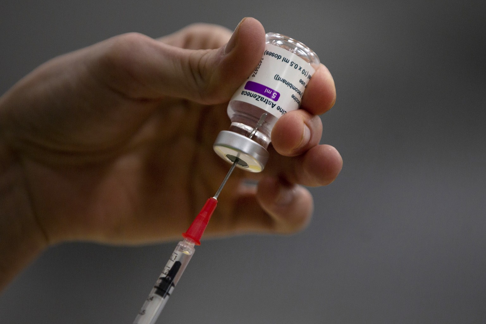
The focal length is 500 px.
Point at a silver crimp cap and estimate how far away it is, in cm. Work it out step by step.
Pixel: (241, 151)
Edges: (215, 138), (265, 163)
Span in pixels = sqrt((265 - 215)^2 + (163 - 138)^2) = 56 px
True span ≈ 2.0 cm
Distance = focal length * true span / span in pixels = 500 * 2.0 / 56 = 17.9 cm
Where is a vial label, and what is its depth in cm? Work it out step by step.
Pixel: (276, 81)
Edges: (249, 103), (304, 60)
Span in pixels = sqrt((304 - 249)^2 + (103 - 60)^2) = 70 px
True span ≈ 2.4 cm
Distance = focal length * true span / span in pixels = 500 * 2.4 / 70 = 17.1 cm
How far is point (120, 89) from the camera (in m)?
0.215
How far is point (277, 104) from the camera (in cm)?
17.2
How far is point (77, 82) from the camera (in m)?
0.218
